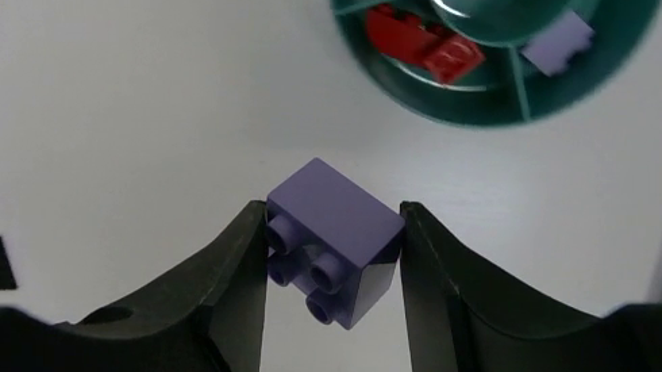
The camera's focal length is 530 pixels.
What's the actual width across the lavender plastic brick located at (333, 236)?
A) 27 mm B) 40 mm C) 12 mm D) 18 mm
B

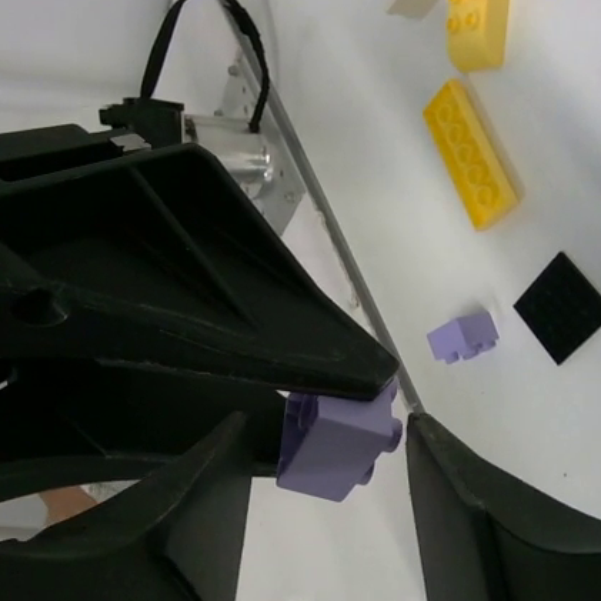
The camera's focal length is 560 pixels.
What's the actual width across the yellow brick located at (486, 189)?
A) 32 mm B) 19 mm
A

